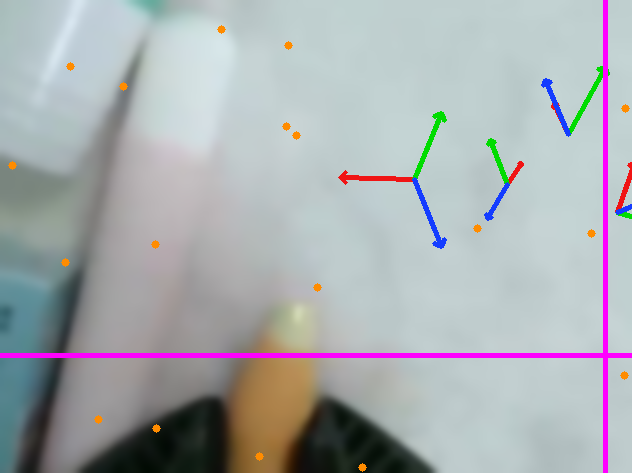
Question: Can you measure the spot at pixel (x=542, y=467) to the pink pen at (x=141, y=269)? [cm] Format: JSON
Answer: {"estimate_cm": 7.4}

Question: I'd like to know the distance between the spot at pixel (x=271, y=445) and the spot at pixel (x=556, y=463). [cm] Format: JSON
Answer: {"estimate_cm": 5.1}

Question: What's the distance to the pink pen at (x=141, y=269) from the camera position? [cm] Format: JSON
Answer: {"estimate_cm": 13.2}

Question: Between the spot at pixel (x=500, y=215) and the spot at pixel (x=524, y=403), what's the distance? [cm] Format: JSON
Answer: {"estimate_cm": 3.2}

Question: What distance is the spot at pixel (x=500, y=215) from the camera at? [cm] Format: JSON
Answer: {"estimate_cm": 14.5}

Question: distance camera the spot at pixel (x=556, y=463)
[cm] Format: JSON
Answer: {"estimate_cm": 15.0}

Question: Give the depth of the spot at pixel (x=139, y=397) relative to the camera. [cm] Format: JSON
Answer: {"estimate_cm": 13.8}

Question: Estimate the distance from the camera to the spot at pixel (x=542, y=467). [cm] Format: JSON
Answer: {"estimate_cm": 15.0}

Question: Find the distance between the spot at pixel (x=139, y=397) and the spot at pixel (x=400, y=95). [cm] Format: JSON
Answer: {"estimate_cm": 6.2}

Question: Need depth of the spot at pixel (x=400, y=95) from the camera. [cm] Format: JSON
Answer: {"estimate_cm": 14.2}

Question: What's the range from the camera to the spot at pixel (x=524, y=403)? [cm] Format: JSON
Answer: {"estimate_cm": 14.8}

